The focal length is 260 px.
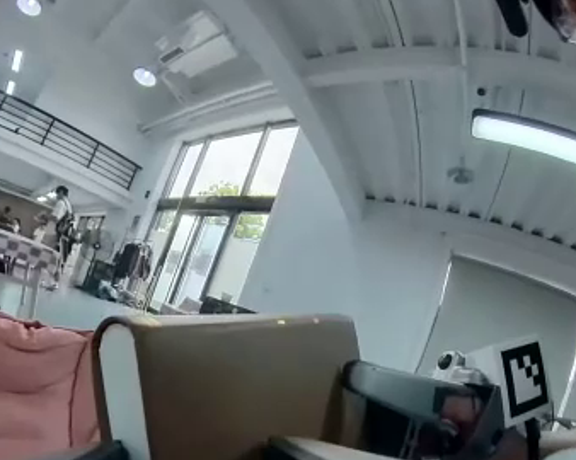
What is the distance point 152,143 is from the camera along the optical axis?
6.716 metres

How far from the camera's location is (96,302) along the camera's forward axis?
144.16 inches

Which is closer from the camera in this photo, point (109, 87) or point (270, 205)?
point (270, 205)

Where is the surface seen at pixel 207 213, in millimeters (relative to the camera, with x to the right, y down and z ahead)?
(-1579, -374, 5125)

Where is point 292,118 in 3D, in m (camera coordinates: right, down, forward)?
(0.152, -2.089, 5.095)

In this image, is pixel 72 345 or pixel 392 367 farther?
pixel 392 367

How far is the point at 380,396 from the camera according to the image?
159 mm

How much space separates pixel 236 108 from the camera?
5.397 m

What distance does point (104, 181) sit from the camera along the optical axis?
18.129ft

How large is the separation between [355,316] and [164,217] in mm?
4620

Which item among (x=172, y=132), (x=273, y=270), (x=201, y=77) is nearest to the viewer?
(x=273, y=270)

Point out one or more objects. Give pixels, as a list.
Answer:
- book [241, 440]

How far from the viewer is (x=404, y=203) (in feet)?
10.637

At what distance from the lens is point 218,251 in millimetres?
4562

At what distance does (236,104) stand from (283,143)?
1.353 meters

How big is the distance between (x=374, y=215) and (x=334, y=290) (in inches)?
40.99

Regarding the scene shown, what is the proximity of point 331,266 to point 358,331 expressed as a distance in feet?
2.820

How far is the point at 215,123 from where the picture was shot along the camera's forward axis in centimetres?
560.5
